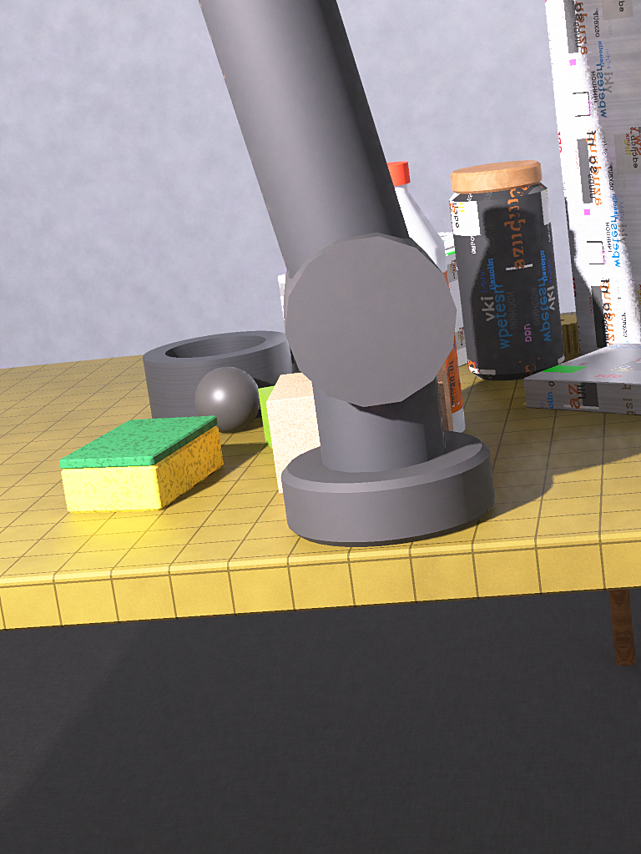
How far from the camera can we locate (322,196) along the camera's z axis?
34.14 inches

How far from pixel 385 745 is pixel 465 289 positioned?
112.3cm

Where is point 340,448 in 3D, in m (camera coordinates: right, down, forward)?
(0.011, 0.011, 0.906)

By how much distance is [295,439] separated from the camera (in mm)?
1007

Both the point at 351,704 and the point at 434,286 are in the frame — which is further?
the point at 351,704

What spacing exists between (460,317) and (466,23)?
265.7 centimetres

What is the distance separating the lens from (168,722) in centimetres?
241.5

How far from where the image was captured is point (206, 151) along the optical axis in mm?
4057

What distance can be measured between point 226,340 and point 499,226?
0.234 metres

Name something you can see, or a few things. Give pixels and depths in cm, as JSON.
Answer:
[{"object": "jar", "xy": [506, 269], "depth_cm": 121.9}, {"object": "sponge", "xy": [141, 464], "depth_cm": 100.9}]

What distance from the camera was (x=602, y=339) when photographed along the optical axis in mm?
1260

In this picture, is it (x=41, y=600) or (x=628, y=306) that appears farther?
(x=628, y=306)

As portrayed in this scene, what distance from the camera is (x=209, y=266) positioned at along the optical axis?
4.128m

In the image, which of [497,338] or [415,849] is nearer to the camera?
[497,338]

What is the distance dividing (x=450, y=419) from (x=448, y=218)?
116.46 inches

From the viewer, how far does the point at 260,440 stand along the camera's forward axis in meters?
1.161

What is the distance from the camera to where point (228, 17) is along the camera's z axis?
853 mm

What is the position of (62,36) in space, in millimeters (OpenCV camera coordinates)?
(-619, -937, 4075)
